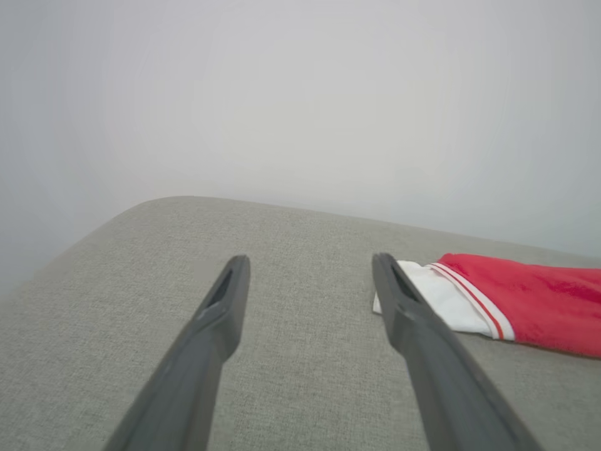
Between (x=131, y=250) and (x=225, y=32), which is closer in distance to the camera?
(x=131, y=250)

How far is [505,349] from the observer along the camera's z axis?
259 mm

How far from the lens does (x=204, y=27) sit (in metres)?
0.530

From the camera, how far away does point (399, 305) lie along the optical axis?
0.079 m

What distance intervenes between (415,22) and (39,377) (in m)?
0.632

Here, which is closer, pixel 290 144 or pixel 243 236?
pixel 243 236

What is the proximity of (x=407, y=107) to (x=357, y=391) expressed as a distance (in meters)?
0.483

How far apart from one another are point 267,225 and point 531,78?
0.505m

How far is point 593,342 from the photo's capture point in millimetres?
252

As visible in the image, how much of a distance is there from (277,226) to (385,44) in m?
0.355

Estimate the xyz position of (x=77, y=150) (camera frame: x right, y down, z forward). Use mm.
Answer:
(-491, -166, 680)

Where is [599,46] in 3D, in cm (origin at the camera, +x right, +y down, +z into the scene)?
(48.6, -29.1, 45.0)

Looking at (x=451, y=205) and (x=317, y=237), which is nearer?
(x=317, y=237)

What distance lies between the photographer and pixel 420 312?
7.6cm

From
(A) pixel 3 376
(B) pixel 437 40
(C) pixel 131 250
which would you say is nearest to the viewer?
(A) pixel 3 376

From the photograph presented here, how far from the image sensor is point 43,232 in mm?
780

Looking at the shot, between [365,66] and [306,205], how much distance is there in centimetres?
29.0

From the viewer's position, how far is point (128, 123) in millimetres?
642

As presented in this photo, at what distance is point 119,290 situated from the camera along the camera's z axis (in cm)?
31.2

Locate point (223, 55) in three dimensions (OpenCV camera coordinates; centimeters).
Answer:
(-13.9, -30.5, 54.7)

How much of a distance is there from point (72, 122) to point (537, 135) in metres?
0.931

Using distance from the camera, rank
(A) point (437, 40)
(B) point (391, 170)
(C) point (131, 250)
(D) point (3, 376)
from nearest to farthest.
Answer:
(D) point (3, 376)
(C) point (131, 250)
(A) point (437, 40)
(B) point (391, 170)

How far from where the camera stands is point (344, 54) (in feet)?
1.690
